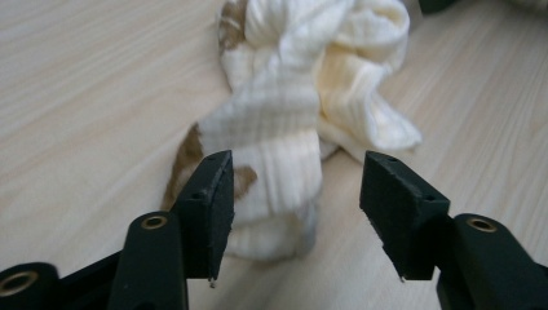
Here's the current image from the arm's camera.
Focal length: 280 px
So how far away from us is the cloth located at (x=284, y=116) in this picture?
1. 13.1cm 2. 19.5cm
1
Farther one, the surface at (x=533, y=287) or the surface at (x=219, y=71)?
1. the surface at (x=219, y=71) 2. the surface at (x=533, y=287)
1
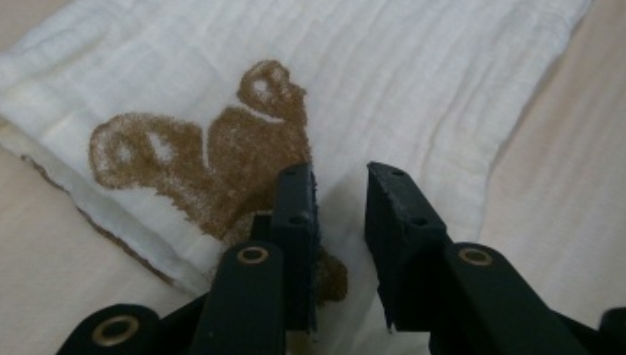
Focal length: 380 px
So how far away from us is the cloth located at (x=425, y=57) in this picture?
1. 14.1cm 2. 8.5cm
1
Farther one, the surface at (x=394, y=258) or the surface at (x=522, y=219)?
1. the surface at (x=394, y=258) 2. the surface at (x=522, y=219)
2
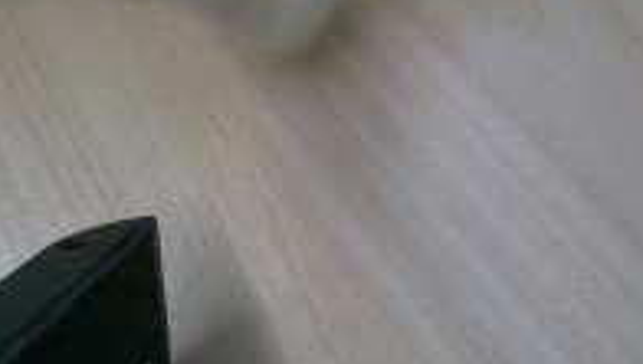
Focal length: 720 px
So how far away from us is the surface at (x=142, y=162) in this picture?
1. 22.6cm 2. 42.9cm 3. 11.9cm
3
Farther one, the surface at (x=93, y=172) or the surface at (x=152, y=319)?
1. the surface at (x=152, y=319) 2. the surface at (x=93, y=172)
2
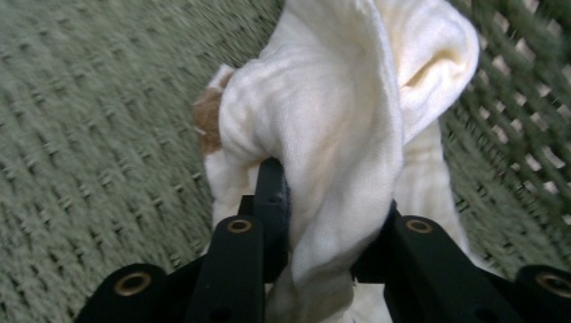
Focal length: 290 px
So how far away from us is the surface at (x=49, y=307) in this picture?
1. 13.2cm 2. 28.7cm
1
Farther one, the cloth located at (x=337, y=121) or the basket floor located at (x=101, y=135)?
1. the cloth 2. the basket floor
2
